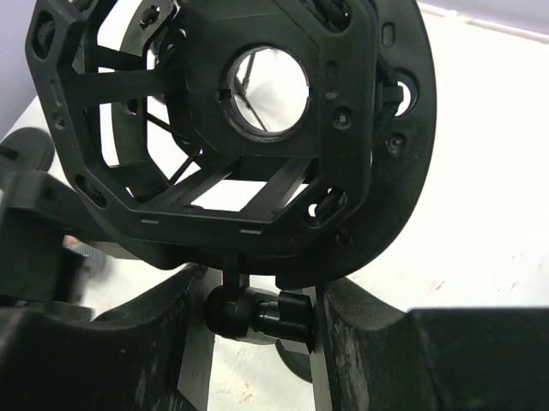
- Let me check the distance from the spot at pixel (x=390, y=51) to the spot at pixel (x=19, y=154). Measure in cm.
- approx. 64.7 cm
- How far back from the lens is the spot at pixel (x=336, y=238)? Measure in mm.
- approx. 85 mm
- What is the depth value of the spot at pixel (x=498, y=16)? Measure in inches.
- approx. 16.4 in
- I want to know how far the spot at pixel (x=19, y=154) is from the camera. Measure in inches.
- approx. 21.3 in
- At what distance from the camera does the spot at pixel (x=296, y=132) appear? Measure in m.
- approx. 0.117 m
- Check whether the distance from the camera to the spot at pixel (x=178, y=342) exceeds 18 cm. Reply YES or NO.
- NO
